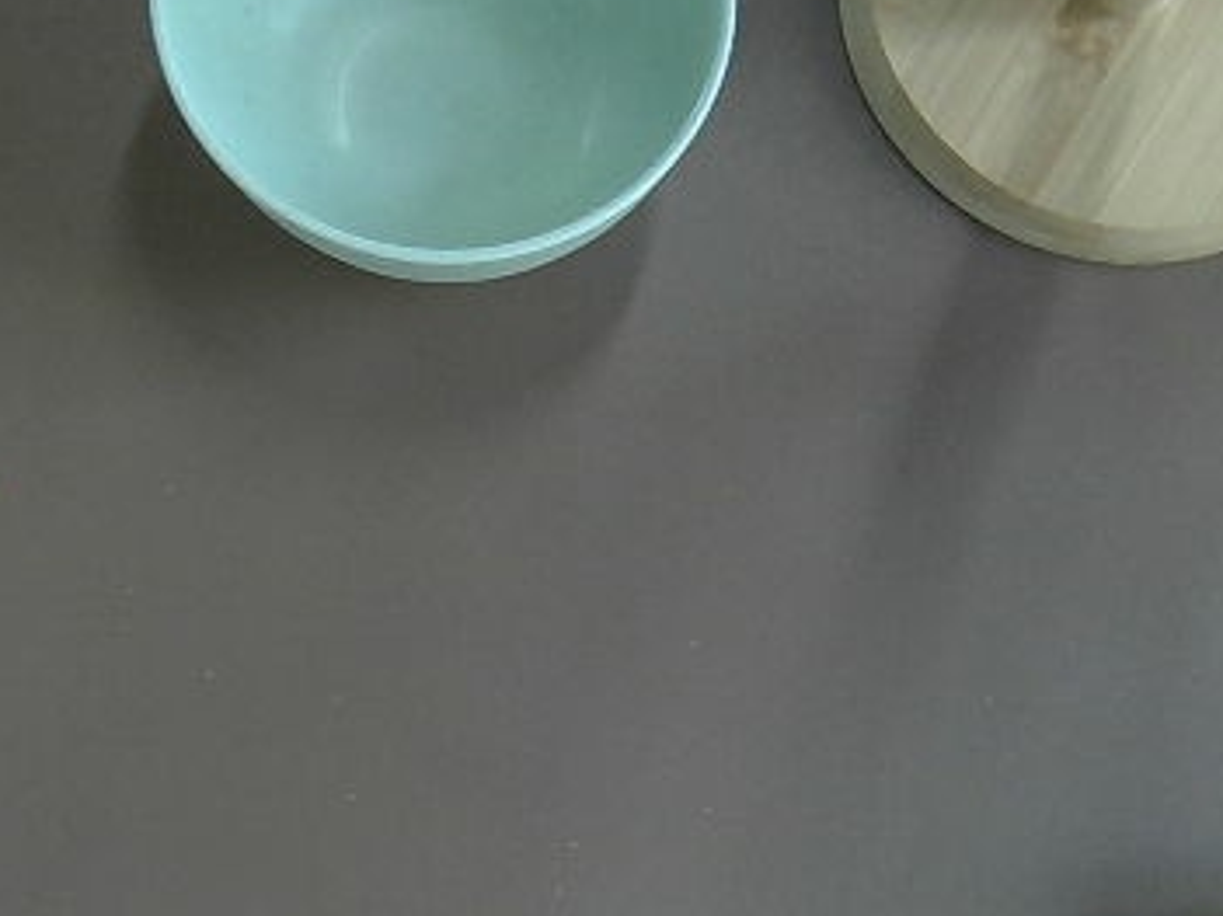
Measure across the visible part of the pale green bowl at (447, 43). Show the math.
Actual size ≈ 12.8 cm
Edge pixels: (162, 57), (726, 57)
Size in pixels = 726 − 162 = 564 px
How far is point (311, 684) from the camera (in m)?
0.40
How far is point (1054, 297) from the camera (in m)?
0.42
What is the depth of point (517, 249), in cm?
35.9
